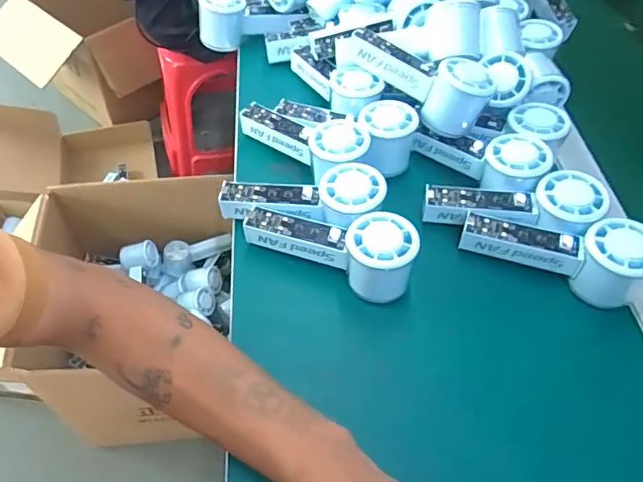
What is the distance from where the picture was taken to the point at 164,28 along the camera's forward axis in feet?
3.509

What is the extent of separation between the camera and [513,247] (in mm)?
450

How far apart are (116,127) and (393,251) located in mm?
1393

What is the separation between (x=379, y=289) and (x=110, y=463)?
2.807 ft

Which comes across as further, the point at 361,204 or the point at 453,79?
the point at 453,79

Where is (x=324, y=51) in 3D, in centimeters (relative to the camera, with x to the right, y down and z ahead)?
(0.3, -22.2, 58.2)

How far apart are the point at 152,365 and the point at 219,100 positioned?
144.2 centimetres

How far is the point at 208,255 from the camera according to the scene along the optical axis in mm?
1043

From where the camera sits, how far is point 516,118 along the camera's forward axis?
0.514 meters

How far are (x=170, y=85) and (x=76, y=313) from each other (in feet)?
3.519

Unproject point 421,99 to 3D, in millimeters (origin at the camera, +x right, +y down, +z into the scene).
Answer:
(101, -145, 518)

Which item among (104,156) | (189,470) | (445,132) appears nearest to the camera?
(445,132)

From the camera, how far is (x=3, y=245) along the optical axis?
0.295 m

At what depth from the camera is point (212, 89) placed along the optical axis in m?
1.636

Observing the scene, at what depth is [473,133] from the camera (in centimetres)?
52.7

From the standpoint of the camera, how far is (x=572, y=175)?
0.460 m

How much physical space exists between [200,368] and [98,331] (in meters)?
0.081

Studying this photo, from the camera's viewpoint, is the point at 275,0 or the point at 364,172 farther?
the point at 275,0

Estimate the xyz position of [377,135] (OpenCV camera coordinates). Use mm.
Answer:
(53, -102, 484)

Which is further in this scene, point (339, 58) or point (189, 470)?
point (189, 470)

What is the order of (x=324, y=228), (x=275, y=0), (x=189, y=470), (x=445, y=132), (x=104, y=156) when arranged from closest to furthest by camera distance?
(x=324, y=228) → (x=445, y=132) → (x=275, y=0) → (x=189, y=470) → (x=104, y=156)

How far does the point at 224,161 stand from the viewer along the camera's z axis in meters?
1.405

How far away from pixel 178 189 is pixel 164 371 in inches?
26.76
